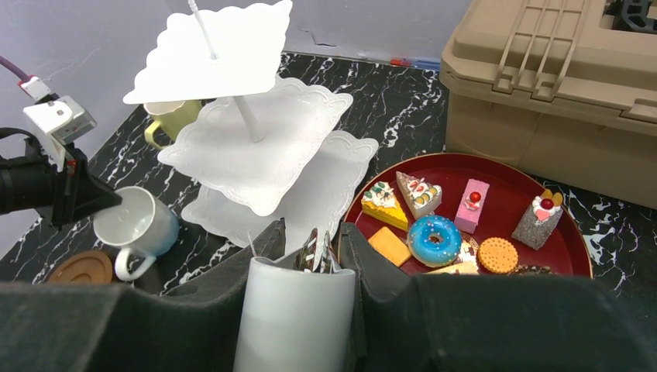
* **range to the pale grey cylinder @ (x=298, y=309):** 3.0 inches
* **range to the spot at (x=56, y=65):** 24.8 inches
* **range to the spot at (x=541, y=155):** 17.2 inches
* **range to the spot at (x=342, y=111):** 16.8 inches
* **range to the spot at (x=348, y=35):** 27.3 inches
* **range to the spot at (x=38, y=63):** 23.8 inches
